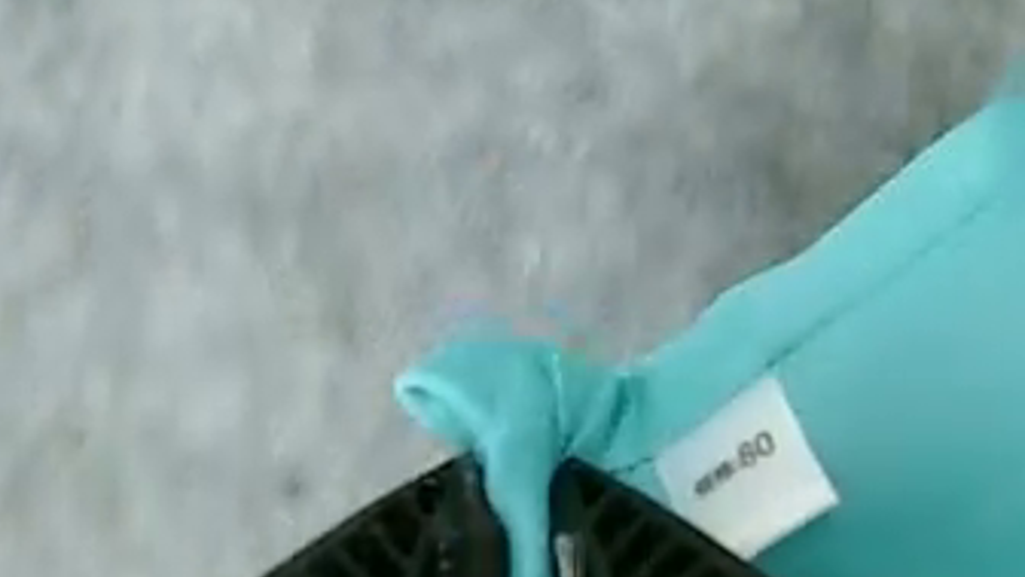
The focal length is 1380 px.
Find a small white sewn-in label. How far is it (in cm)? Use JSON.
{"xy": [745, 462], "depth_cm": 13.8}
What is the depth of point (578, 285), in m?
0.162
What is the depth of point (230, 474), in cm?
16.8
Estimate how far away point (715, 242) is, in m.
0.161
